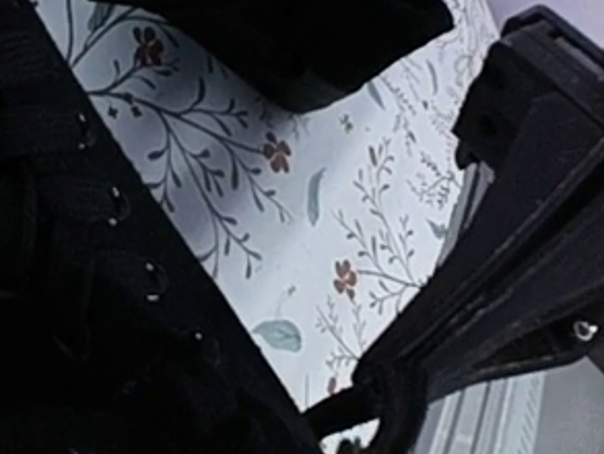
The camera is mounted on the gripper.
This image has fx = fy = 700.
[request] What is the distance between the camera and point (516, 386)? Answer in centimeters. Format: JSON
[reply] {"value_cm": 45.8}
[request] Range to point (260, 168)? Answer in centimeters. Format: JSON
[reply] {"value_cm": 26.9}
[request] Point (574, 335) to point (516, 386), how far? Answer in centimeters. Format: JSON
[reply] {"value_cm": 30.5}
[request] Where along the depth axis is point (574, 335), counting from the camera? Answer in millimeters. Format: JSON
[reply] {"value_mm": 173}
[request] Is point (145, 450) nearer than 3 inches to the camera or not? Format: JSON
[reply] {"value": false}
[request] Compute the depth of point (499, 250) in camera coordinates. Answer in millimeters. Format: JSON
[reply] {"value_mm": 147}
